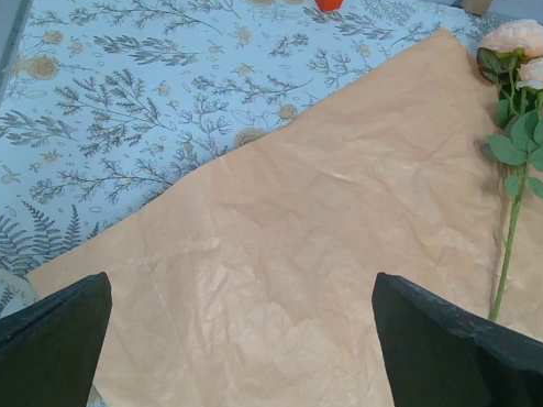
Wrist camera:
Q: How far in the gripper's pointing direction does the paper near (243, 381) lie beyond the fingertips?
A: 6.6 centimeters.
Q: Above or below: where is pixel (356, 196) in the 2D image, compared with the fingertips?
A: Above.
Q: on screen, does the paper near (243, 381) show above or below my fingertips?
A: Below.
